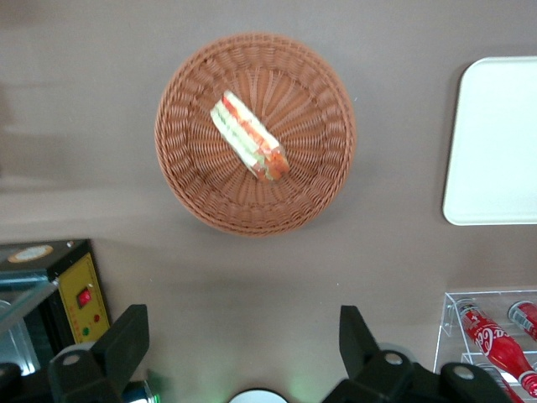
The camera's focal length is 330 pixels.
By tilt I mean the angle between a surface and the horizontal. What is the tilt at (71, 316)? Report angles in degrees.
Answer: Around 89°.
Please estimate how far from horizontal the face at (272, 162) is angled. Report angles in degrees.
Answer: Around 55°.
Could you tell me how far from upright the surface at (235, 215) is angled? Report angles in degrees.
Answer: Around 31°.
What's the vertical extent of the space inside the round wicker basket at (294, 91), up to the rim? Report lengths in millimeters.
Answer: Around 43 millimeters.
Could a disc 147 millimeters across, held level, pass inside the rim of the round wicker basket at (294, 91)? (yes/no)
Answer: Yes.
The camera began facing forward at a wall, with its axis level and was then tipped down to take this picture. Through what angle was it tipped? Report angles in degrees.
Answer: Around 74°.
